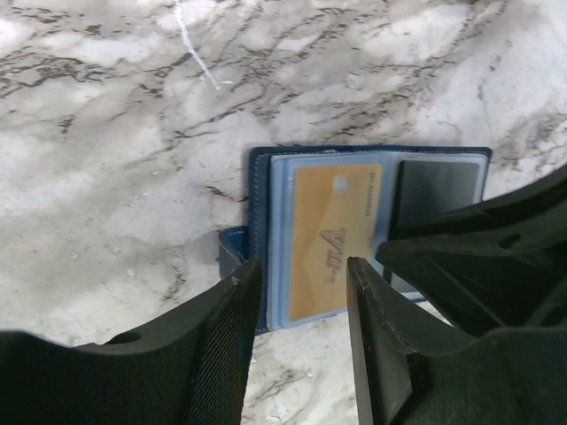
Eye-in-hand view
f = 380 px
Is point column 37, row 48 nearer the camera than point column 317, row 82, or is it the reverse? point column 37, row 48
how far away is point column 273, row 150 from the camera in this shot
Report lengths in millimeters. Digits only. 188
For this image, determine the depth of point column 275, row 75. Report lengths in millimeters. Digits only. 180
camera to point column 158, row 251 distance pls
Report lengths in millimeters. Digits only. 182
